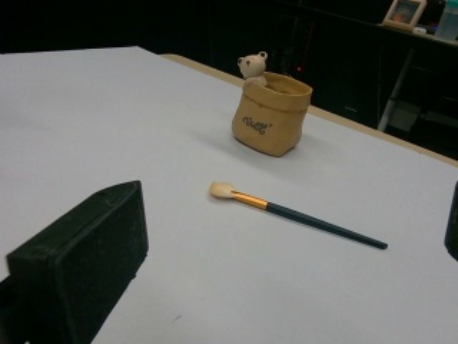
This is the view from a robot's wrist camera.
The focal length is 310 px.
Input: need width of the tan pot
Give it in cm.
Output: 7.1 centimetres
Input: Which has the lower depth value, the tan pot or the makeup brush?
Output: the makeup brush
